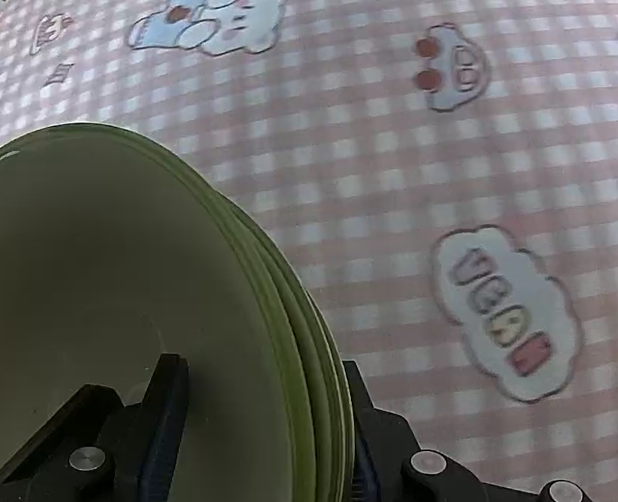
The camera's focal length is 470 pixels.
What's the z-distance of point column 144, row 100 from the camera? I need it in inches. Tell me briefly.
The distance between the lens and point column 144, row 100 is 12.2 in.
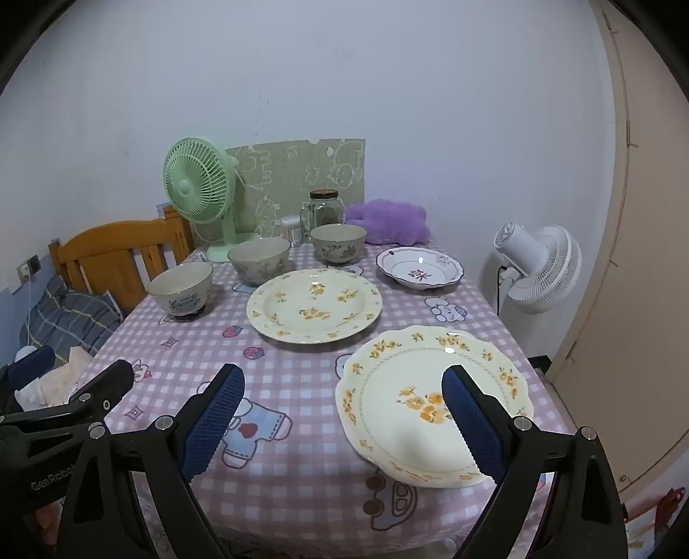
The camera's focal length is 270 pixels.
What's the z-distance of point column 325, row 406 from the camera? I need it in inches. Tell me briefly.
The distance between the lens and point column 325, row 406 is 10.9 in.
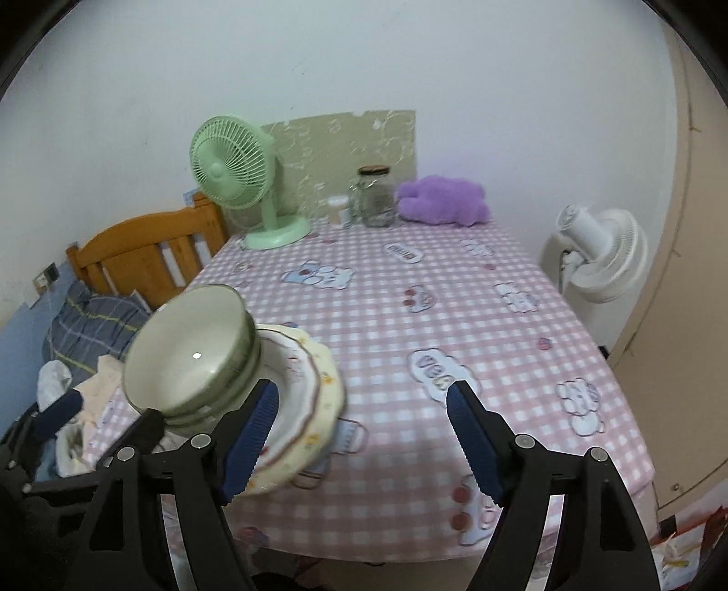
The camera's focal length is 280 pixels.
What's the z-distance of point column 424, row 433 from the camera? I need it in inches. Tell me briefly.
The distance between the lens and point column 424, row 433 is 9.7 in.
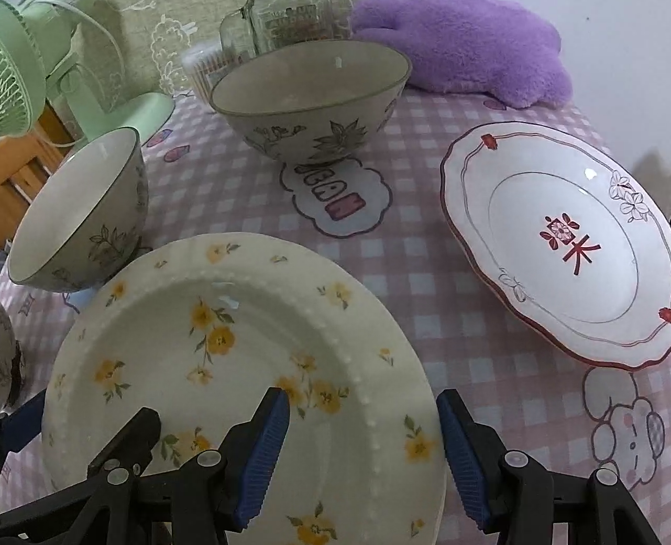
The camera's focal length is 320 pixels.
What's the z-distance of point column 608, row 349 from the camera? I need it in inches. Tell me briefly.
The distance between the lens and point column 608, row 349 is 4.0 in.
